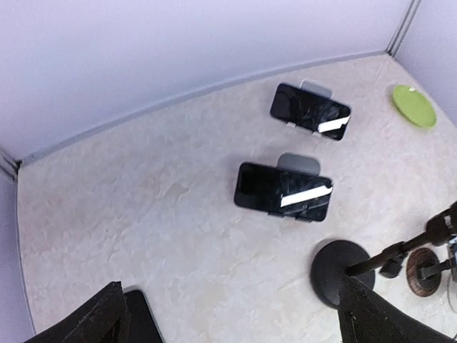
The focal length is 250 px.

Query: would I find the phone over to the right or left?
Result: Right
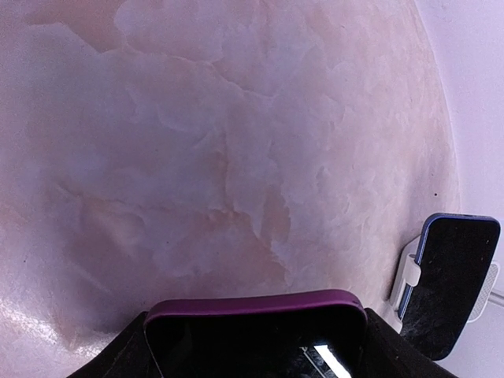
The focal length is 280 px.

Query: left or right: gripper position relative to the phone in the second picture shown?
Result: Left
